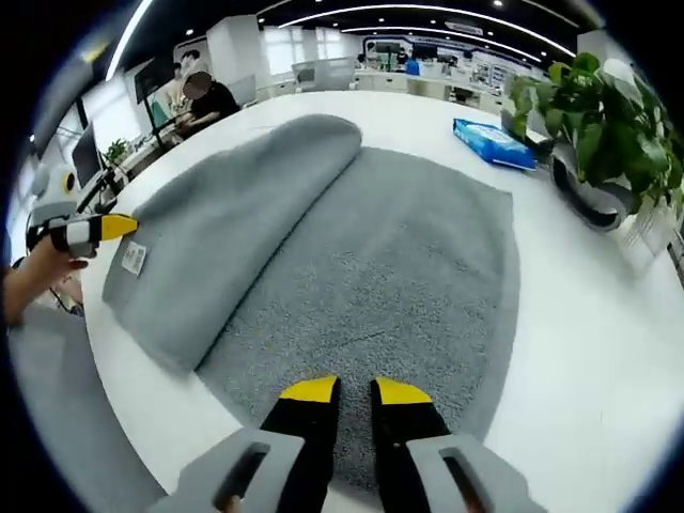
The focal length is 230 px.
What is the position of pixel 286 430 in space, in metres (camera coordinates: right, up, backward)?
(-0.021, -0.050, -0.058)

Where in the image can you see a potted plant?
(608,118)

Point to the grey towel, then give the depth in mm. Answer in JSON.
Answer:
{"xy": [363, 267], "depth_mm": 166}

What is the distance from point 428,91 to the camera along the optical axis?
2378 millimetres

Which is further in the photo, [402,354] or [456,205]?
[456,205]

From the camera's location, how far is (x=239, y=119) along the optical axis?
0.628 meters

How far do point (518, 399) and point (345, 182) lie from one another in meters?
0.258

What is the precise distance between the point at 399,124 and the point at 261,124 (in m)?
0.379

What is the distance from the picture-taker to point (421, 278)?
0.519 ft

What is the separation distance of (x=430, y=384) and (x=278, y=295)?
0.116 meters

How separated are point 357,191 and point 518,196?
0.718ft

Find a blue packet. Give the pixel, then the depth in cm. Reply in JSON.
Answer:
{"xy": [494, 143], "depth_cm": 26.7}

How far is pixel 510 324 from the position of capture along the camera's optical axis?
0.131 m

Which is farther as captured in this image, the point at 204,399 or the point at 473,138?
the point at 473,138

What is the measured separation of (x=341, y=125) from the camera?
9.76 inches

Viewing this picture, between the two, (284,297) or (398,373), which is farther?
(284,297)

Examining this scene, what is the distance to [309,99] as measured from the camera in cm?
69.5

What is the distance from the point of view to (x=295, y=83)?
6.306 ft

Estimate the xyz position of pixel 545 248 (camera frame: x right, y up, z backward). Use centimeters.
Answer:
(20.3, 2.7, -17.3)

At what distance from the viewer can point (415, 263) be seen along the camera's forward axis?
0.167m
